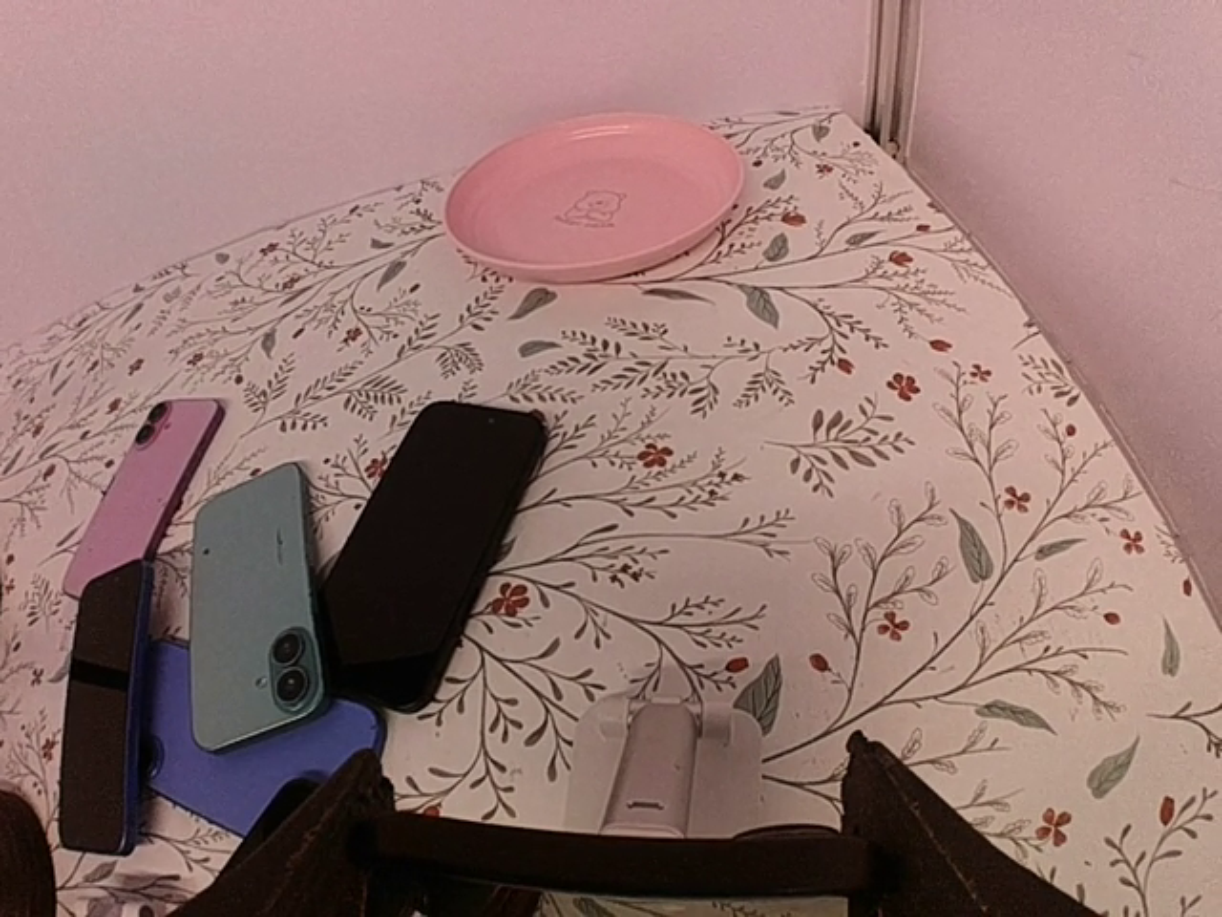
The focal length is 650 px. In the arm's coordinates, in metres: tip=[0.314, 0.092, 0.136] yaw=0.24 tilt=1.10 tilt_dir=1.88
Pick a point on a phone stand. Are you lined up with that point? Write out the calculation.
Phone stand: at (663, 768)
Spot straight below the gripper: (656, 820)
Offset right in the image ≈ 0.001 m
Offset up in the image ≈ 0.016 m
Image right, in the arm's axes = (cos(yaw), sin(yaw)) = (cos(0.24), sin(0.24)) = (0.971, 0.238)
Image up, in the arm's axes = (-sin(yaw), cos(yaw)) = (-0.238, 0.971)
Move = offset right · image right + offset up · image up = 0.001 · (0.971, 0.238) + 0.016 · (-0.238, 0.971) = (-0.003, 0.016) m
Target = tip + move = (0.314, 0.092) + (-0.003, 0.016) = (0.311, 0.108) m
Length of the move = √((-0.003)² + 0.016²) = 0.016 m
Lined up (within 0.02 m)? 0.016 < 0.02, so yes
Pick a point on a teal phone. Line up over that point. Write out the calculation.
Teal phone: at (256, 660)
Spot straight below the gripper: (656, 820)
Offset right in the image ≈ -0.168 m
Offset up in the image ≈ 0.063 m
Image right, in the arm's axes = (cos(yaw), sin(yaw)) = (cos(0.24), sin(0.24)) = (0.971, 0.238)
Image up, in the arm's axes = (-sin(yaw), cos(yaw)) = (-0.238, 0.971)
Move = offset right · image right + offset up · image up = -0.168 · (0.971, 0.238) + 0.063 · (-0.238, 0.971) = (-0.178, 0.021) m
Target = tip + move = (0.314, 0.092) + (-0.178, 0.021) = (0.136, 0.113) m
Length of the move = √((-0.178)² + 0.021²) = 0.179 m
Lined up before the move (within 0.02 m)? 0.179 ≥ 0.02, so no
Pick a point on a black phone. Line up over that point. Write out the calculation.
Black phone: at (401, 591)
Spot straight below the gripper: (656, 820)
Offset right in the image ≈ -0.107 m
Offset up in the image ≈ 0.098 m
Image right, in the arm's axes = (cos(yaw), sin(yaw)) = (cos(0.24), sin(0.24)) = (0.971, 0.238)
Image up, in the arm's axes = (-sin(yaw), cos(yaw)) = (-0.238, 0.971)
Move = offset right · image right + offset up · image up = -0.107 · (0.971, 0.238) + 0.098 · (-0.238, 0.971) = (-0.127, 0.070) m
Target = tip + move = (0.314, 0.092) + (-0.127, 0.070) = (0.187, 0.162) m
Length of the move = √((-0.127)² + 0.070²) = 0.145 m
Lined up before the move (within 0.02 m)? 0.145 ≥ 0.02, so no
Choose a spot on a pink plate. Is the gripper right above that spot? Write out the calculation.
Pink plate: at (600, 195)
Spot straight below the gripper: (656, 820)
Offset right in the image ≈ -0.022 m
Offset up in the image ≈ 0.380 m
Image right, in the arm's axes = (cos(yaw), sin(yaw)) = (cos(0.24), sin(0.24)) = (0.971, 0.238)
Image up, in the arm's axes = (-sin(yaw), cos(yaw)) = (-0.238, 0.971)
Move = offset right · image right + offset up · image up = -0.022 · (0.971, 0.238) + 0.380 · (-0.238, 0.971) = (-0.112, 0.364) m
Target = tip + move = (0.314, 0.092) + (-0.112, 0.364) = (0.202, 0.456) m
Length of the move = √((-0.112)² + 0.364²) = 0.381 m
Lined up (within 0.02 m)? 0.381 ≥ 0.02, so no
